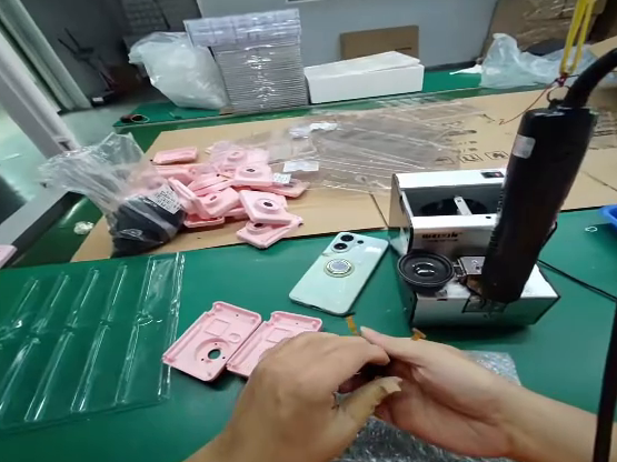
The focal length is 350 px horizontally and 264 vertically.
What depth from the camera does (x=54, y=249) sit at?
686 mm

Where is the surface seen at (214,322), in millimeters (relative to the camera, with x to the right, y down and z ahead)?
(-109, 140, 405)

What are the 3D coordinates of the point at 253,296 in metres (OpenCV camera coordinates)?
(-0.071, 0.109, 0.444)

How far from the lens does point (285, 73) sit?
1.081 meters

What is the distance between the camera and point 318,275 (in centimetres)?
45.7

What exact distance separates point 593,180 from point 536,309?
417mm

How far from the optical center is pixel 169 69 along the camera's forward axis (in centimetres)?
116.4

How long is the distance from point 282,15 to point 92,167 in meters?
0.866

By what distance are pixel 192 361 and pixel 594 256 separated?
516mm

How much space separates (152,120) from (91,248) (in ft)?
3.135

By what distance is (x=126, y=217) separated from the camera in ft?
1.684

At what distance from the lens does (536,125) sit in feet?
0.672

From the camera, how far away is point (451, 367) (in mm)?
234

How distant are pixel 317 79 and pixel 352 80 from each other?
4.51 inches

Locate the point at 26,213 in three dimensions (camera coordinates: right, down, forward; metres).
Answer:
(-0.636, -0.053, 0.776)

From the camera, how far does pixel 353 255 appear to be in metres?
0.477

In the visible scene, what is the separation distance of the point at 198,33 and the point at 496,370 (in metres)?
1.214

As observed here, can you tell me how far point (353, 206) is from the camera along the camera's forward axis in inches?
23.15
